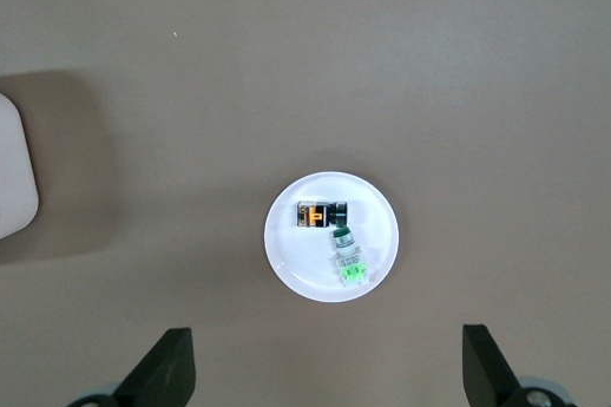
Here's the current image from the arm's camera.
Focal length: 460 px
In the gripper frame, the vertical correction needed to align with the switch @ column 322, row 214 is 5 centimetres down.
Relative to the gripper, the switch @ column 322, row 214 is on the left.
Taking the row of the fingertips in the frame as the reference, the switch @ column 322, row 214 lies above it.
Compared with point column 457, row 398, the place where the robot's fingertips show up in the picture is higher.
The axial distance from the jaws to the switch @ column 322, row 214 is 44 centimetres.
